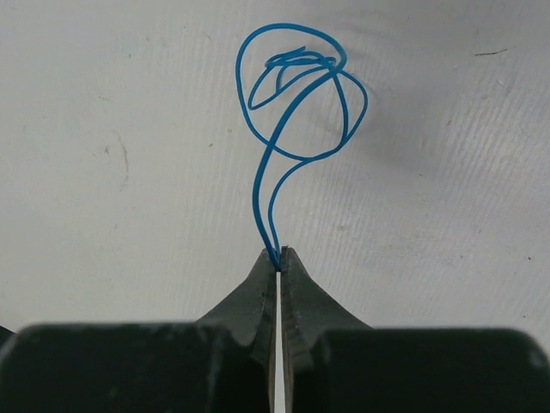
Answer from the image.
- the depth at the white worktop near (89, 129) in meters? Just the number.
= 0.268
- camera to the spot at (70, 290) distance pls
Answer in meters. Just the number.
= 0.335
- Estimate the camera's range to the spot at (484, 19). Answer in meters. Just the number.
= 0.170
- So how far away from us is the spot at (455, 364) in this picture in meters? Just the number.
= 0.031
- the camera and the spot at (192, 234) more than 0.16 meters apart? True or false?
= true
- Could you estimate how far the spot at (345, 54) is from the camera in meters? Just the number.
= 0.195
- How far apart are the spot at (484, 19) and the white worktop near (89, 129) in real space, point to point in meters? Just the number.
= 0.252
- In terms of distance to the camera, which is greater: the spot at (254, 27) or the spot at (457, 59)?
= spot at (254, 27)
